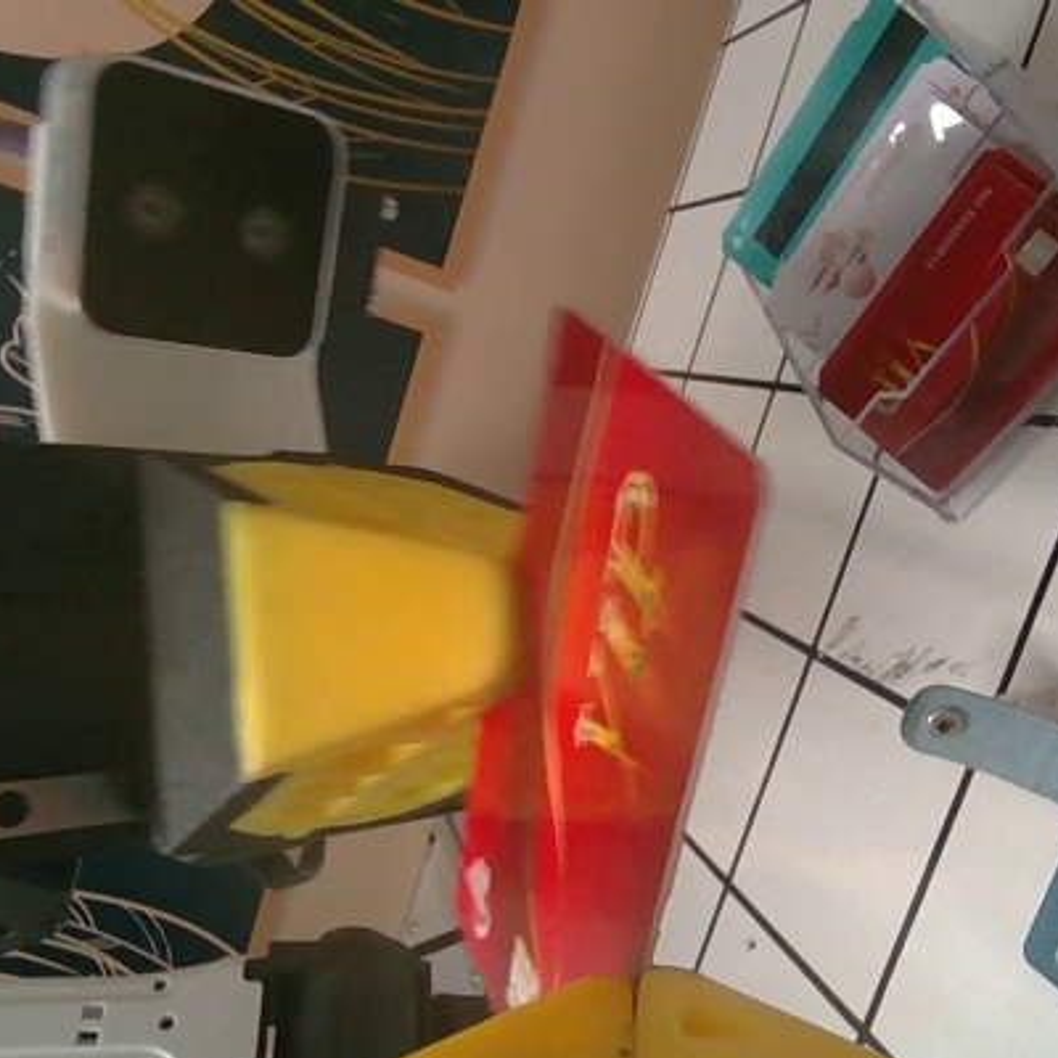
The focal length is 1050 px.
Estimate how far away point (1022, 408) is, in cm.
31.5
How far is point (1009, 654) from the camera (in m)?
0.314
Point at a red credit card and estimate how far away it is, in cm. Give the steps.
Position in the image: (937, 292)
Endpoints: (899, 264), (984, 327)
Size in the image = sqrt((984 - 899)**2 + (327 - 264)**2) = 106 px
Physical size ~ 3.3 cm
Depth = focal length * physical size / size in the image = 1050 * 3.3 / 106 = 32.7 cm
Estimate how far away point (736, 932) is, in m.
0.409
